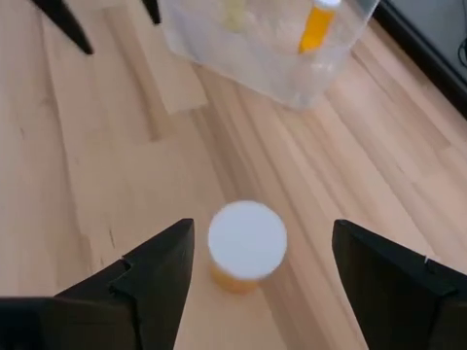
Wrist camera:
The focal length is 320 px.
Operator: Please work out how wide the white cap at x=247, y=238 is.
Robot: around 0.044 m
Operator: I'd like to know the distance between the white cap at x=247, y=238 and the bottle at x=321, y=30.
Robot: around 0.250 m
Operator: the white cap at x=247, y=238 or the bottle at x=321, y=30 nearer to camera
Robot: the white cap
